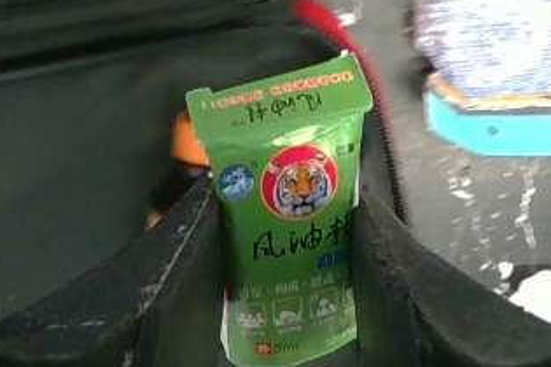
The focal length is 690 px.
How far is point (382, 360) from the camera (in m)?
0.09
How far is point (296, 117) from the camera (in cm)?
13.0
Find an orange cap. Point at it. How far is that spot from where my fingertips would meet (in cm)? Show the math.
Where the fingertips would meet: pixel (288, 193), depth ≈ 14.9 cm
Orange cap: pixel (179, 145), depth ≈ 31.0 cm
Ahead = object depth - fingertip depth = 31.0 - 14.9 = 16.1 cm
Right of the fingertips ≈ -5.1 cm
Down from the fingertips ≈ -0.1 cm
Distance = √(ahead² + right² + down²) = √(16.1² + (-5.1)² + (-0.1)²) = 16.9 cm
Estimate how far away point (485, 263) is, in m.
0.34
